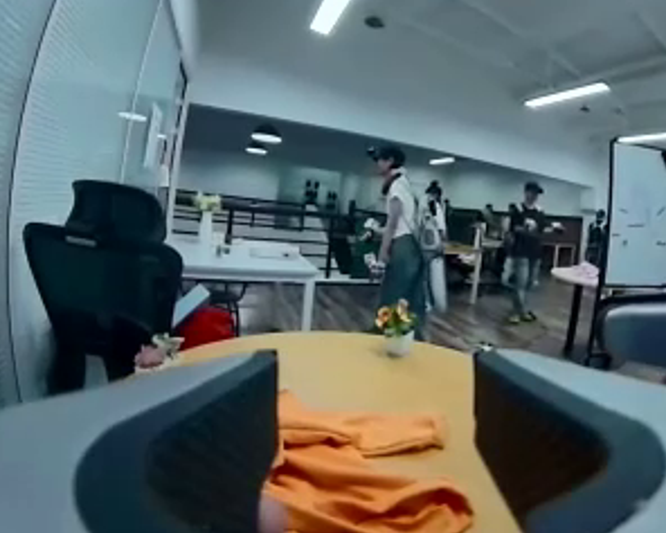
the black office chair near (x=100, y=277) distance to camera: 0.89 metres
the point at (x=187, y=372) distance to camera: 0.08 metres
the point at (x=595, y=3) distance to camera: 2.17 metres
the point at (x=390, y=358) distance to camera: 0.96 metres
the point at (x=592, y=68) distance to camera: 3.40 metres
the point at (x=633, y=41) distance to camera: 2.52 metres
